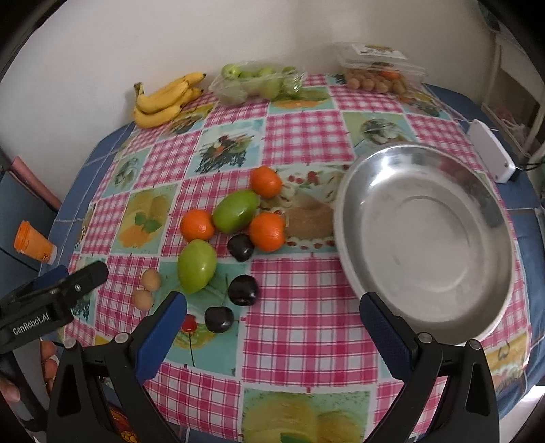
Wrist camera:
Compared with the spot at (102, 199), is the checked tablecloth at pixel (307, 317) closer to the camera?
Yes.
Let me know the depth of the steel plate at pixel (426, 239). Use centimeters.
18 cm.
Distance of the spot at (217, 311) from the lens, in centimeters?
17 cm.
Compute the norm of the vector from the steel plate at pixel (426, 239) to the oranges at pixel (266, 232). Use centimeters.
17 cm.
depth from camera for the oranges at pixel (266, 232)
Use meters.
0.18 m.
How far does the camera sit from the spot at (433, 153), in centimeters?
19 cm.
